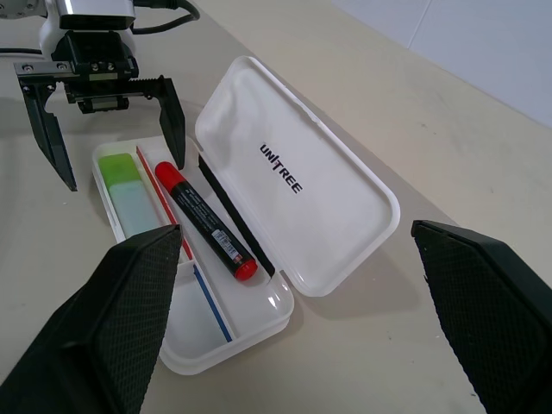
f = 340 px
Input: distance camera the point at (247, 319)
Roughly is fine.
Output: 23 centimeters.
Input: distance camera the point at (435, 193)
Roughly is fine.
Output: 39 centimeters.
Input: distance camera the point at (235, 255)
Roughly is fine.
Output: 24 centimeters.
